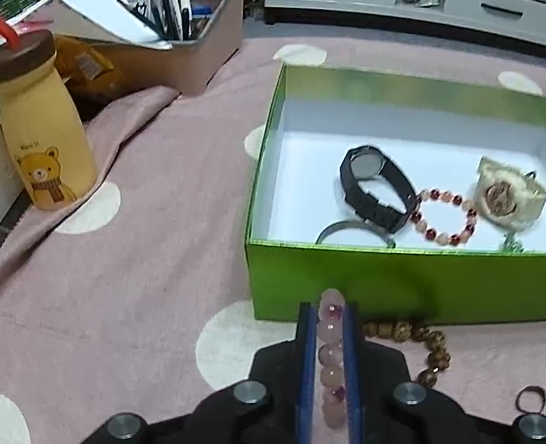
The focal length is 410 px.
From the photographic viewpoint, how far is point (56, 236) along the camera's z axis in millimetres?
295

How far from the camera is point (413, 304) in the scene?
22.3 centimetres

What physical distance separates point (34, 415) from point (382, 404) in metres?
0.226

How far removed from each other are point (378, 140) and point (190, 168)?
17.7cm

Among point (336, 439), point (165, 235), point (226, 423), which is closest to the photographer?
point (226, 423)

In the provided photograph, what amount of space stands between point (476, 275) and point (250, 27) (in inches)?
72.72

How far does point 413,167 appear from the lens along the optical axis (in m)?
0.347

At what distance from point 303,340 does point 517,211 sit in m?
0.255

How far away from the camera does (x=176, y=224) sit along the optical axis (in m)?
0.306

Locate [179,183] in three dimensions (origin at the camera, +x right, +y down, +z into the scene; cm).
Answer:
(-7.9, -3.2, 33.9)

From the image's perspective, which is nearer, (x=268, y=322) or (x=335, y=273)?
(x=335, y=273)

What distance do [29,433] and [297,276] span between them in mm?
192

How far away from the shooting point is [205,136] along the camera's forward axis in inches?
15.20

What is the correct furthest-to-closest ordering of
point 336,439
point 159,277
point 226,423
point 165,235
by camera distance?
1. point 165,235
2. point 159,277
3. point 336,439
4. point 226,423

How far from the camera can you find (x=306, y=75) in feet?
1.110

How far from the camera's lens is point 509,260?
0.613 feet

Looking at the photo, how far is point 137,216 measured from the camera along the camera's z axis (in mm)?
312

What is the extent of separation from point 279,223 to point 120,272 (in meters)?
0.122

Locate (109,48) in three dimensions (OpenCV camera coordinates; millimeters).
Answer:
(-174, -176, 372)

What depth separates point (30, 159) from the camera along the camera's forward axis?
0.921ft

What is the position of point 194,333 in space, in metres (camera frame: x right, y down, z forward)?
(-0.050, 0.069, 0.243)

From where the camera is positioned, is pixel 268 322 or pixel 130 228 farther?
pixel 130 228

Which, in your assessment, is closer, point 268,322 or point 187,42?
point 268,322
